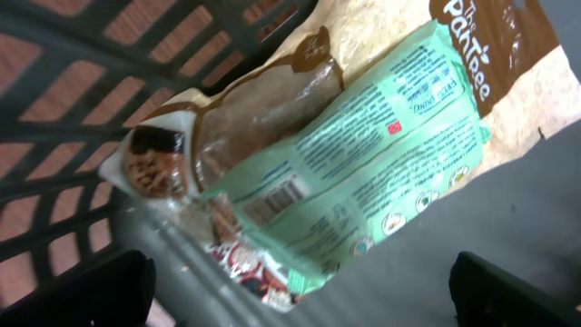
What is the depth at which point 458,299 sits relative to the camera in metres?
0.088

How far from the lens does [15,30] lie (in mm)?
64

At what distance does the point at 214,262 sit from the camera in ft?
0.649

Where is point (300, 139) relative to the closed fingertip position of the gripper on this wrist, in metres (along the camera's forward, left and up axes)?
(0.021, -0.004, 0.043)

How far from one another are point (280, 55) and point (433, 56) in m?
0.065

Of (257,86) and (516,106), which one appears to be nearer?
(257,86)

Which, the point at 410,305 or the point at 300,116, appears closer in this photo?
the point at 300,116

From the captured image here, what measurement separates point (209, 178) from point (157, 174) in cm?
3.1

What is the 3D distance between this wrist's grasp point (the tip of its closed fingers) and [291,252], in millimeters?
40

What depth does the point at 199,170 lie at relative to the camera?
14.4 cm

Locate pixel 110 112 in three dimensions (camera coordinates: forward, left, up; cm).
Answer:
(11.5, 7.1, 2.0)

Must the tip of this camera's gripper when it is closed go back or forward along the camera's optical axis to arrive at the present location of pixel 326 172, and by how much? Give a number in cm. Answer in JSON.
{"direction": "forward", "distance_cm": 2.6}

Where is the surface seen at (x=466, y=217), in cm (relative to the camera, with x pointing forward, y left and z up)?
(18.5, -11.0, -3.4)

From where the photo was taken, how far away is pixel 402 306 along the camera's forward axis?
7.73 inches

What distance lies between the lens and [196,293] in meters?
0.198

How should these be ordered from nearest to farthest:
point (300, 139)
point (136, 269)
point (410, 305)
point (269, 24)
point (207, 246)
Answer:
point (136, 269), point (300, 139), point (269, 24), point (207, 246), point (410, 305)

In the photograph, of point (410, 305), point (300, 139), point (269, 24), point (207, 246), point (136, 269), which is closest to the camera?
point (136, 269)

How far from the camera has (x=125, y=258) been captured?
0.085 m

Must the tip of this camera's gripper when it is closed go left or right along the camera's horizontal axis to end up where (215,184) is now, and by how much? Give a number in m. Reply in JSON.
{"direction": "left", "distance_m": 0.032}

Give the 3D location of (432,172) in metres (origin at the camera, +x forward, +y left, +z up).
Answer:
(0.134, -0.064, -0.004)

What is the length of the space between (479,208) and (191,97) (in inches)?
7.17

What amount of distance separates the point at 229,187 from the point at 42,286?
0.101 meters

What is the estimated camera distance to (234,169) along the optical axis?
12.3cm

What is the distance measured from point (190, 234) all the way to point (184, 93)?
77mm

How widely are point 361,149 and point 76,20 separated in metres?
0.101

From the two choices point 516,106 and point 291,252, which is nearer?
point 291,252

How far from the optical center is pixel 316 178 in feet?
0.399
